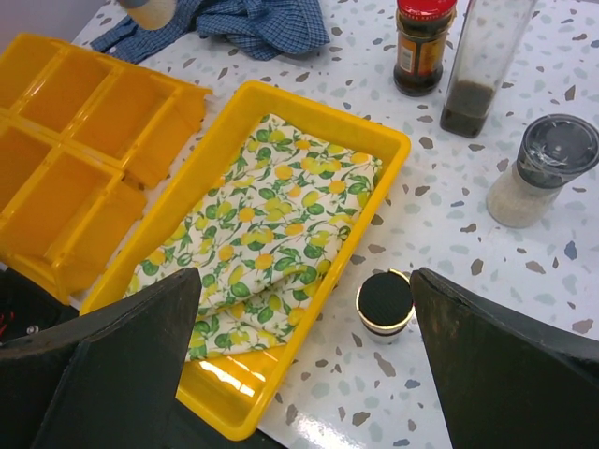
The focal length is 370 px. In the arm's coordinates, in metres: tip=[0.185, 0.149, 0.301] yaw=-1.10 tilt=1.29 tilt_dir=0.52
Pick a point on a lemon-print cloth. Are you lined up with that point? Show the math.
Lemon-print cloth: at (263, 238)
Going straight down, the gripper lands at: (356, 347)
Offset right in the picture ~ -0.097 m
Offset up in the picture ~ 0.119 m
Picture right, in the arm's axes = (cos(yaw), sin(yaw)) = (cos(-1.10), sin(-1.10)) = (0.454, -0.891)
Picture up, in the arm's axes = (-sin(yaw), cos(yaw)) = (0.891, 0.454)
Move = offset right * picture right + offset up * picture up = -0.097 * (0.454, -0.891) + 0.119 * (0.891, 0.454) = (0.062, 0.140) m
Goal = tip + move = (0.185, 0.149) + (0.062, 0.140) = (0.247, 0.289) m
Length of the move = sqrt(0.062**2 + 0.140**2) = 0.153 m
Lined up (within 0.02 m)? 0.153 >= 0.02, so no
